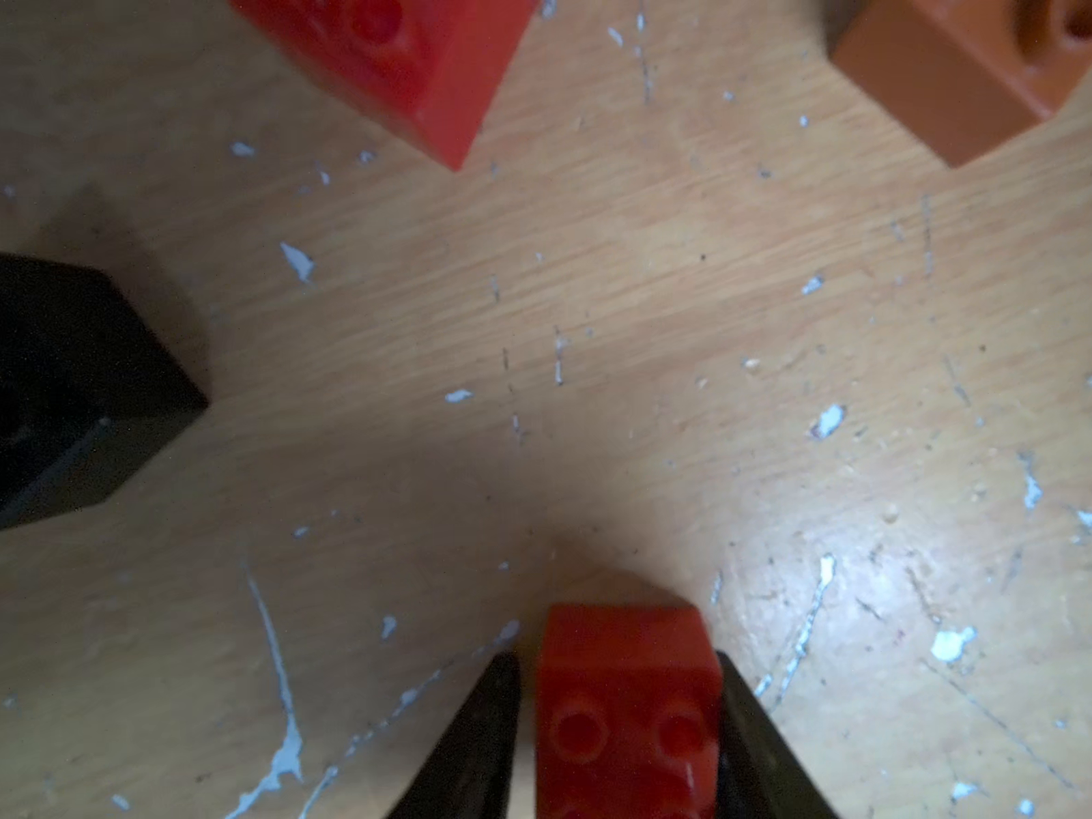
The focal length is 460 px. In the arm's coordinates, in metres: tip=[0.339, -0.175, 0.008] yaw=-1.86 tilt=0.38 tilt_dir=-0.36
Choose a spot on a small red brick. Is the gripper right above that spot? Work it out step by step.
Small red brick: pixel (628, 715)
Spot straight below the gripper: (601, 674)
Error right in the picture ~ 0.003 m
Error up in the picture ~ 0.006 m (measured parallel to the ground, though from here the point appears below the landing spot)
Picture right, in the arm's axes = (cos(yaw), sin(yaw)) = (cos(-1.86), sin(-1.86)) = (-0.285, -0.958)
Picture up, in the arm's axes = (-sin(yaw), cos(yaw)) = (0.958, -0.285)
Move = error right * picture right + error up * picture up = 0.003 * (-0.285, -0.958) + 0.006 * (0.958, -0.285) = (0.005, -0.005) m
New position = tip + move = (0.339, -0.175) + (0.005, -0.005) = (0.344, -0.180) m
Length of the move = sqrt(0.005**2 + (-0.005)**2) = 0.007 m
Lined up (within 0.02 m)? 0.007 < 0.02, so yes
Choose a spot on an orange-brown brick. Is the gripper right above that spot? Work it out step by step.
Orange-brown brick: pixel (958, 77)
Spot straight below the gripper: (601, 674)
Error right in the picture ~ 0.055 m
Error up in the picture ~ 0.102 m
Picture right, in the arm's axes = (cos(yaw), sin(yaw)) = (cos(-1.86), sin(-1.86)) = (-0.285, -0.958)
Picture up, in the arm's axes = (-sin(yaw), cos(yaw)) = (0.958, -0.285)
Move = error right * picture right + error up * picture up = 0.055 * (-0.285, -0.958) + 0.102 * (0.958, -0.285) = (0.082, -0.082) m
New position = tip + move = (0.339, -0.175) + (0.082, -0.082) = (0.421, -0.257) m
Length of the move = sqrt(0.082**2 + (-0.082)**2) = 0.116 m
Lined up (within 0.02 m)? 0.116 >= 0.02, so no
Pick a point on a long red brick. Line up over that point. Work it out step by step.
Long red brick: pixel (398, 56)
Spot straight below the gripper: (601, 674)
Error right in the picture ~ -0.029 m
Error up in the picture ~ 0.100 m
Picture right, in the arm's axes = (cos(yaw), sin(yaw)) = (cos(-1.86), sin(-1.86)) = (-0.285, -0.958)
Picture up, in the arm's axes = (-sin(yaw), cos(yaw)) = (0.958, -0.285)
Move = error right * picture right + error up * picture up = -0.029 * (-0.285, -0.958) + 0.100 * (0.958, -0.285) = (0.104, -0.001) m
New position = tip + move = (0.339, -0.175) + (0.104, -0.001) = (0.443, -0.176) m
Length of the move = sqrt(0.104**2 + (-0.001)**2) = 0.104 m
Lined up before the move (within 0.02 m)? 0.104 >= 0.02, so no
